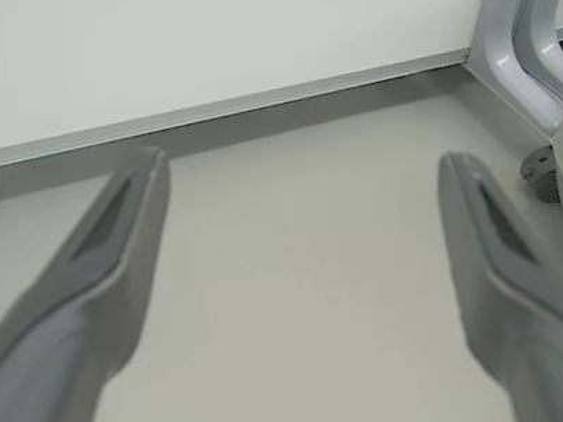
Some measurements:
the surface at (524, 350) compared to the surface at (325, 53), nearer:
the surface at (524, 350)
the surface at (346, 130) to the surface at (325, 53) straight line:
4.6 inches
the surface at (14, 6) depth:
20.2 inches
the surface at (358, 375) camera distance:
22.0 inches
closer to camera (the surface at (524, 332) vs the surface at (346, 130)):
the surface at (524, 332)
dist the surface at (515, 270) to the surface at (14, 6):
20.5 inches
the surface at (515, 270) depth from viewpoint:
3.2 inches
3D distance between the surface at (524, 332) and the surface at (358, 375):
19.5 inches
